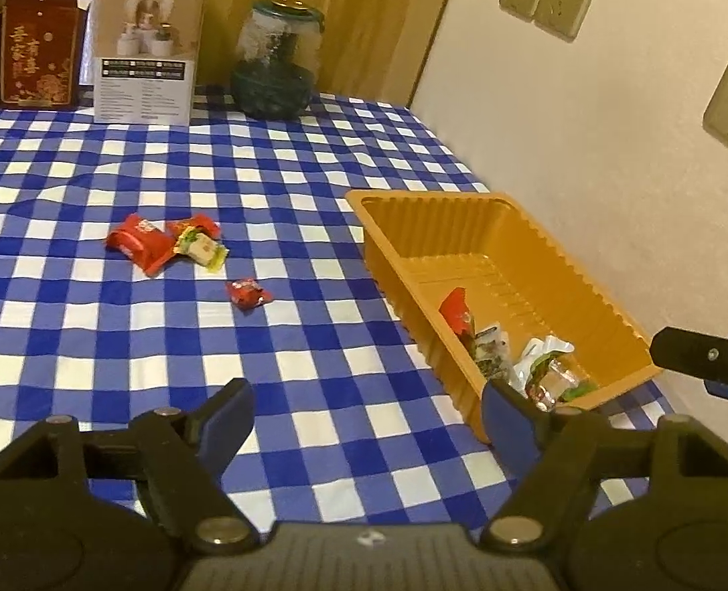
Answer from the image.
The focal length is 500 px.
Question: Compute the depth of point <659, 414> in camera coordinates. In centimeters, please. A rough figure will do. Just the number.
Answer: 43

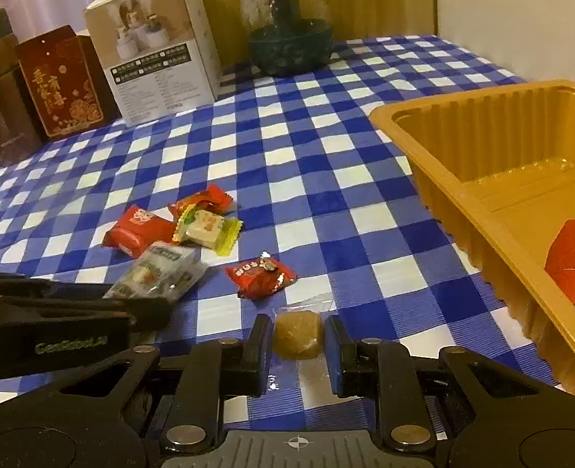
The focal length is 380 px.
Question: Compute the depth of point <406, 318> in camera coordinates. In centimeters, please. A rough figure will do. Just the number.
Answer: 20

